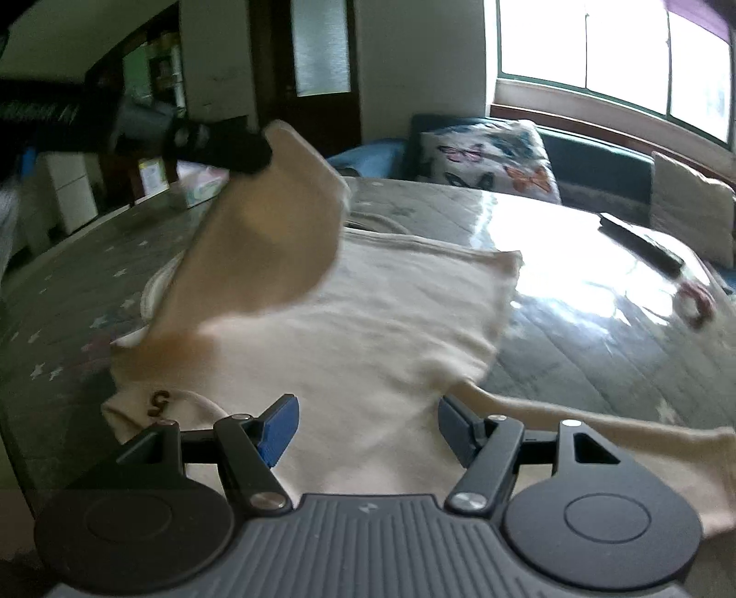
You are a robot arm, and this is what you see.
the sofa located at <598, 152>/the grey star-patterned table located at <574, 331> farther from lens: sofa
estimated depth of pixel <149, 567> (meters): 0.033
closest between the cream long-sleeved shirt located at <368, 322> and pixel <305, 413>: pixel <305, 413>
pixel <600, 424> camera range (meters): 0.172
